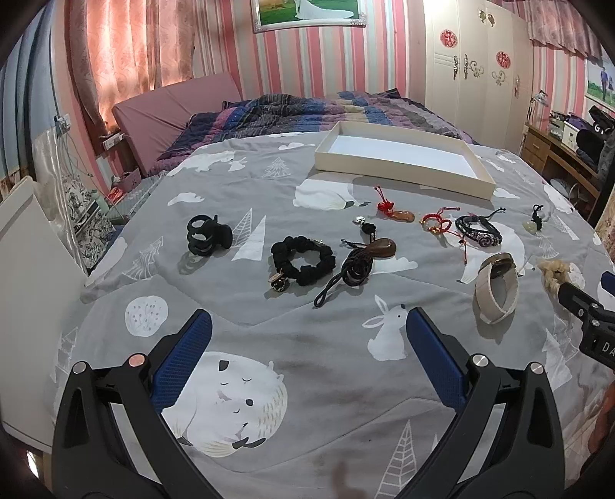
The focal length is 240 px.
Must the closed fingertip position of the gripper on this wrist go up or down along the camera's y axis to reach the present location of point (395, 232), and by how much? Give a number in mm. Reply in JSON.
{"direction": "up", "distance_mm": 50}

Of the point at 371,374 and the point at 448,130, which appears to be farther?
the point at 448,130

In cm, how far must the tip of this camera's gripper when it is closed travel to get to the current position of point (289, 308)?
8.4

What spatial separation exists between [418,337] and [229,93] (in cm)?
307.6

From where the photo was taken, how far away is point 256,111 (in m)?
1.694

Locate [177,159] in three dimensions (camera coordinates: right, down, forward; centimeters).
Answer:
(-81.4, -54.0, 126.6)

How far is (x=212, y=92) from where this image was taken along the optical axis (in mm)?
1991

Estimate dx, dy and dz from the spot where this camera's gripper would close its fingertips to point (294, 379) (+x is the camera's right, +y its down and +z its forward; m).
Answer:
(-0.010, 0.068, 0.032)

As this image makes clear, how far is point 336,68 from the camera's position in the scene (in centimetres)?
230.3

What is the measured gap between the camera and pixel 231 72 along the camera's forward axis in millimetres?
2373

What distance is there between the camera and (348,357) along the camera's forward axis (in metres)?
0.172

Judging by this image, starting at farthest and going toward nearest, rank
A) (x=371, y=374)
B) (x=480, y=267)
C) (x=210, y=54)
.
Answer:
(x=210, y=54) > (x=480, y=267) > (x=371, y=374)

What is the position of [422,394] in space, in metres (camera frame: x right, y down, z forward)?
(0.087, 0.113, 0.139)

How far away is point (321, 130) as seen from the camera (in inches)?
49.77

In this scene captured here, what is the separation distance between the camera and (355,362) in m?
0.169

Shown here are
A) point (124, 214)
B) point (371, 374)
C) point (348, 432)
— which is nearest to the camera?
point (348, 432)

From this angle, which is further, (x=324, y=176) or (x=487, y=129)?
(x=487, y=129)

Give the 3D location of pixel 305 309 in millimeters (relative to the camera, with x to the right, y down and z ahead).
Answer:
(-2, 58, 208)

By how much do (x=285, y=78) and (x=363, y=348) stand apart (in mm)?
3143

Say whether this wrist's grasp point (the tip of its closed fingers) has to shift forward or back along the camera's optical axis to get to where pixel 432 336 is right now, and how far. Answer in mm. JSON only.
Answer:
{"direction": "back", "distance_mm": 48}

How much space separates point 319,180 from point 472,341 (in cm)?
31.6

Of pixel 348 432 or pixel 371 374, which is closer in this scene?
pixel 348 432

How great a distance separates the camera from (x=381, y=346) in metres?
0.177

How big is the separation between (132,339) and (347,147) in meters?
0.508

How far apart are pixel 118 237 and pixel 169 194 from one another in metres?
0.128

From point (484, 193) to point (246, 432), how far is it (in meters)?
0.459

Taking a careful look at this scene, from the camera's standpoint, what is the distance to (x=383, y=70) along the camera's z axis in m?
2.238
